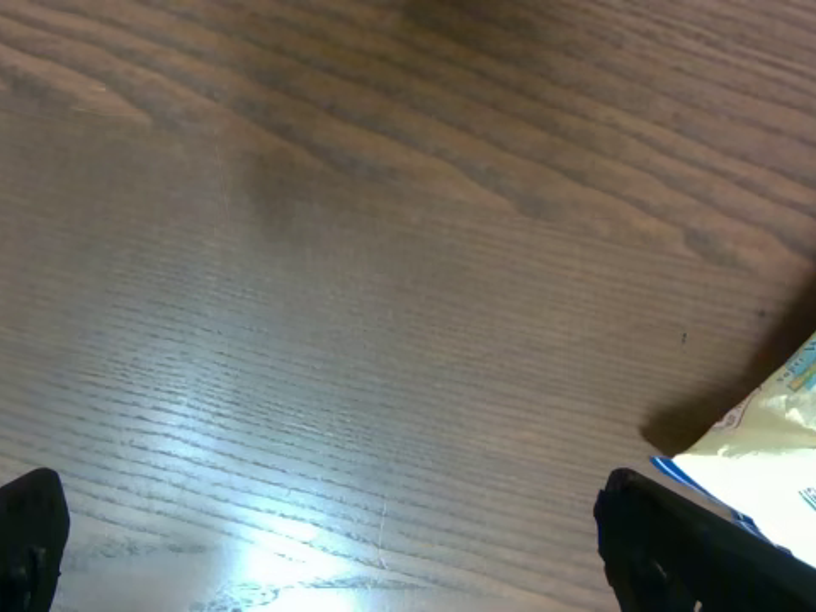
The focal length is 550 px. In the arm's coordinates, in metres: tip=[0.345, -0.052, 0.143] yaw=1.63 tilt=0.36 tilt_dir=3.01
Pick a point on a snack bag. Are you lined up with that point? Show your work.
Snack bag: pixel (777, 459)
Going straight down, the gripper lands at: (300, 347)
Offset right in the picture ≈ 0.230 m
Offset up in the picture ≈ -0.055 m
Picture right, in the arm's axes = (cos(yaw), sin(yaw)) = (cos(1.63), sin(1.63)) = (-0.059, 0.998)
Picture up, in the arm's axes = (-sin(yaw), cos(yaw)) = (-0.998, -0.059)
Move = offset right * picture right + offset up * picture up = 0.230 * (-0.059, 0.998) + (-0.055) * (-0.998, -0.059) = (0.041, 0.233) m
Goal = tip + move = (0.345, -0.052) + (0.041, 0.233) = (0.386, 0.181) m
Distance to move = sqrt(0.041^2 + 0.233^2) = 0.237 m
Lined up (within 0.02 m)? 0.237 >= 0.02, so no
